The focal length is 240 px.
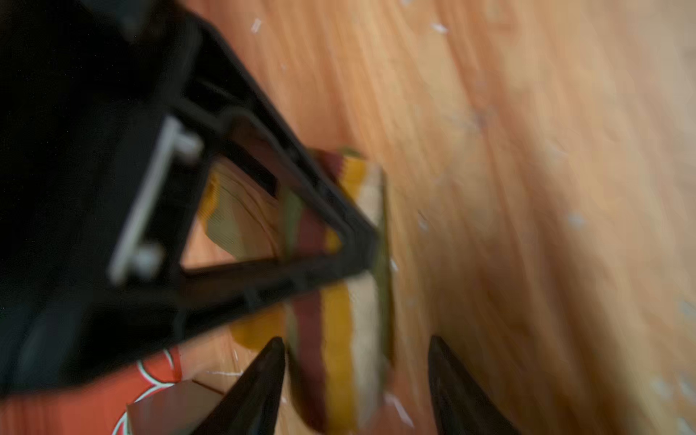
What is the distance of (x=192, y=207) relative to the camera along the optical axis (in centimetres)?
5.6

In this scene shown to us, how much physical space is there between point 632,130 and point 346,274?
0.270 ft

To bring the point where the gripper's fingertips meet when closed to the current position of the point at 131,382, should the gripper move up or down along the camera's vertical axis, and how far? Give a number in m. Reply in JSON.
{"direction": "down", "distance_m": 0.259}

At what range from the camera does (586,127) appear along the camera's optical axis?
0.061 m

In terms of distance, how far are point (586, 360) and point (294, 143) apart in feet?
0.320

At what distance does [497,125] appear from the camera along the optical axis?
0.242 ft

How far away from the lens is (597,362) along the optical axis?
63 mm

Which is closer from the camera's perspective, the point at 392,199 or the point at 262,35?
the point at 392,199

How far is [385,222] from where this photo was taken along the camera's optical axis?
10.6 centimetres

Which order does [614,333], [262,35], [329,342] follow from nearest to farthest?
[614,333], [329,342], [262,35]

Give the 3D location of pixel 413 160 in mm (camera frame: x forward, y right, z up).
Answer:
(95, 23, 18)

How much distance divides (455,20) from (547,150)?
0.048 meters

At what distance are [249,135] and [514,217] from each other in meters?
0.079

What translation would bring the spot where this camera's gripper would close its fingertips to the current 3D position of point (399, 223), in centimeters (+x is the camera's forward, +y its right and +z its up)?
(0.8, 2.0, 4.5)

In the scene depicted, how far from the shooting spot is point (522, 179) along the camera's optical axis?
0.071 m

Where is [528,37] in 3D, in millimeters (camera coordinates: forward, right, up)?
(67, 48, 44)

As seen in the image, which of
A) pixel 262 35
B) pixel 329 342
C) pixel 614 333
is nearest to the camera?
pixel 614 333

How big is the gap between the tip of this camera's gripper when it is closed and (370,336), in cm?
1.1

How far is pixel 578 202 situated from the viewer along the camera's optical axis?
6.3 cm

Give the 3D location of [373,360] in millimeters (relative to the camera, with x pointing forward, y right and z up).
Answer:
(90, 7, -52)

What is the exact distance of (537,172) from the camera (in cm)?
6.8

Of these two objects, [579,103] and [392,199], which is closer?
[579,103]

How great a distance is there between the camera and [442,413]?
0.080m

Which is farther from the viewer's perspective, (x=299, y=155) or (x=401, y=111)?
(x=401, y=111)

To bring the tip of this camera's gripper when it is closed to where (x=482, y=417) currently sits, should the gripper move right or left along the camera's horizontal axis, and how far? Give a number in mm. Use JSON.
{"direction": "right", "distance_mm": 32}

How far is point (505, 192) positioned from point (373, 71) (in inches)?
2.71

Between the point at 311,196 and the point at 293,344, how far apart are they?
5.2 cm
